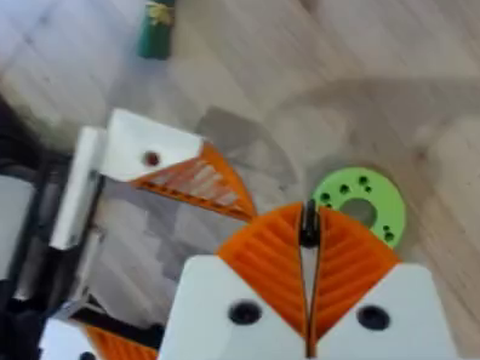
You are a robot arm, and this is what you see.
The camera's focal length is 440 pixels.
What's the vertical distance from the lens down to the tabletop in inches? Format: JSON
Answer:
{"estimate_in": 16.3}
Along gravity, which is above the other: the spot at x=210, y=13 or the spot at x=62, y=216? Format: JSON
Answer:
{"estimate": "spot at x=62, y=216"}
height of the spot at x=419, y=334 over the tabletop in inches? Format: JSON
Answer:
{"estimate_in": 13.1}
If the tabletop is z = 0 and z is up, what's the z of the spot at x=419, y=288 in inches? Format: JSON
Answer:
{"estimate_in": 12.6}
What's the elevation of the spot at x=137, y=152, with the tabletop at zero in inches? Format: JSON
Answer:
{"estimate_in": 6.9}
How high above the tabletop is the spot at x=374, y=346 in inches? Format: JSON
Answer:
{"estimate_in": 13.3}
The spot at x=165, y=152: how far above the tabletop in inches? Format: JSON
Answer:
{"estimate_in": 6.8}
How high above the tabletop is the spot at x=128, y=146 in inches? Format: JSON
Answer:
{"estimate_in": 6.9}
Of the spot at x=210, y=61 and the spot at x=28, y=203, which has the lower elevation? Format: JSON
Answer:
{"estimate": "spot at x=210, y=61"}
